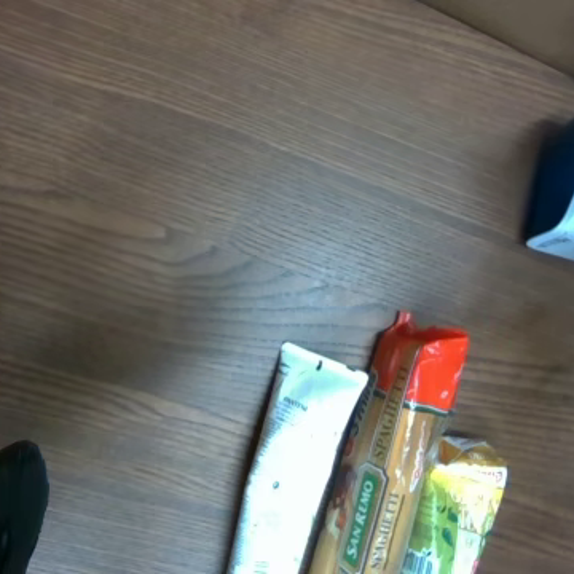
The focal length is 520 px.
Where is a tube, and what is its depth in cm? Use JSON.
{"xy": [316, 385], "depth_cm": 38.0}
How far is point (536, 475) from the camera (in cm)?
46.3
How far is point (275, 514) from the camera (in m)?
0.370
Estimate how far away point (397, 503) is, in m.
0.371
